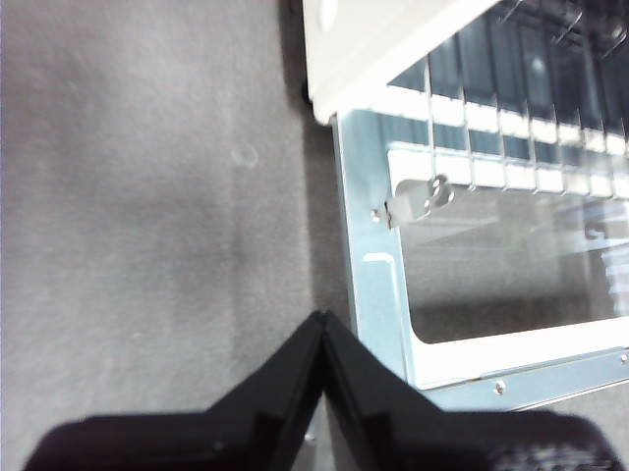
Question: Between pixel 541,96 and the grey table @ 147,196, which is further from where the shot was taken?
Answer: pixel 541,96

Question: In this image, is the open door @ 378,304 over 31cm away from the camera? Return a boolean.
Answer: false

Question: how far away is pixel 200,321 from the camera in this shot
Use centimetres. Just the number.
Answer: 22.0

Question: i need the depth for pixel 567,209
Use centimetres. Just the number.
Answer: 37.0

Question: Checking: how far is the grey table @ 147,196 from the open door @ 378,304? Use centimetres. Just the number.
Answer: 12.3

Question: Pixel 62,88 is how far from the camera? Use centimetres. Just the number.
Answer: 20.8

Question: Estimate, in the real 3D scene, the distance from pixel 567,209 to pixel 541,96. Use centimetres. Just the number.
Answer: 10.4

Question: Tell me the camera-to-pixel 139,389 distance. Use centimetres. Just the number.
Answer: 20.2

